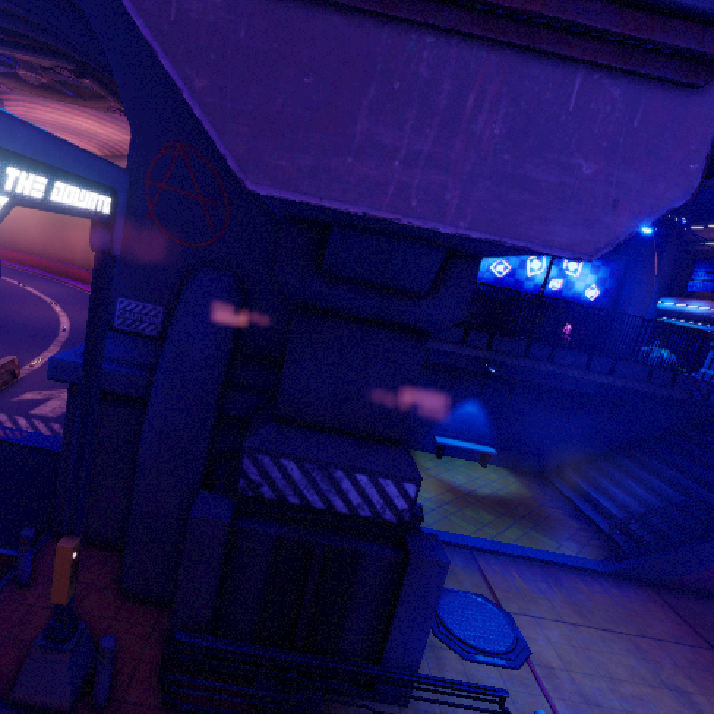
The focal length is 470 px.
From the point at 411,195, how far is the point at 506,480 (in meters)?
16.4

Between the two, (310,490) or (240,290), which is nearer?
(310,490)

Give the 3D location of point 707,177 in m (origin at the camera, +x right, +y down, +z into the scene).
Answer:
(3.56, -1.84, 5.15)

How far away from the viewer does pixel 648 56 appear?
3.79 meters

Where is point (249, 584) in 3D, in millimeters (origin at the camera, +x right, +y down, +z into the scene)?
(-1710, 3569, 7251)

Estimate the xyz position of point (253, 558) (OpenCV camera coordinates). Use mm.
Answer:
(-1621, 3117, 7165)

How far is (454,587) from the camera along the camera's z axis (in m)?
11.3

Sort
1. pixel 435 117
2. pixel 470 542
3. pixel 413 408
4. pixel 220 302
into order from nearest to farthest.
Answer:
pixel 435 117, pixel 220 302, pixel 470 542, pixel 413 408

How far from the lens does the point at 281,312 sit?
923 cm

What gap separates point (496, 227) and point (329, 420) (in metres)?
4.31

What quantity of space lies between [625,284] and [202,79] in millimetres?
25891

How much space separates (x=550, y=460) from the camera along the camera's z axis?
19.9 metres

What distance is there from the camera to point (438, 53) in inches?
155

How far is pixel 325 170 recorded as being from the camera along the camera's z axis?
4.02m

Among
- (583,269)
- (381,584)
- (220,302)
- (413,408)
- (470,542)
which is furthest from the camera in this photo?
(583,269)

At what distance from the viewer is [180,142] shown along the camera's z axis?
841 centimetres

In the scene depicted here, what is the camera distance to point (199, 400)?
7.95 m

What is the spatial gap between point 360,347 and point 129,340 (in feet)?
15.9

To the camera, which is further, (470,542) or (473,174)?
(470,542)

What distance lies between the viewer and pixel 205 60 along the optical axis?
3754 millimetres

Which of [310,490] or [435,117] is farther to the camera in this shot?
[310,490]

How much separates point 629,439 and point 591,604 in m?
9.97

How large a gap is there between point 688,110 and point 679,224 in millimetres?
32677
